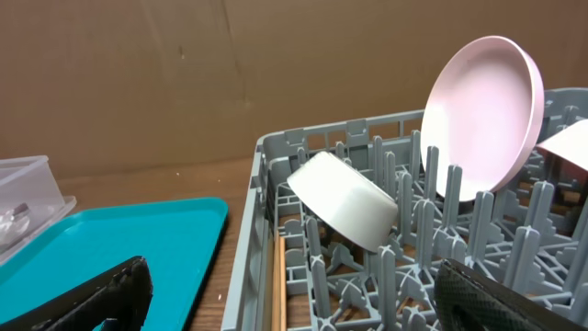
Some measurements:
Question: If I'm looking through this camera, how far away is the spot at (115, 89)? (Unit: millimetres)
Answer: 604mm

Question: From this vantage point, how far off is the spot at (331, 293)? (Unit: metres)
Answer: 0.30m

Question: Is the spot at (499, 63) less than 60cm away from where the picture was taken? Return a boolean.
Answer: true

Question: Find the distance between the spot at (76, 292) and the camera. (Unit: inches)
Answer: 3in

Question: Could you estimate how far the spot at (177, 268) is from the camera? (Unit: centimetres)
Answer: 37cm

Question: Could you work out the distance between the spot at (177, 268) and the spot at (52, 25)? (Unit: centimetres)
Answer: 53cm

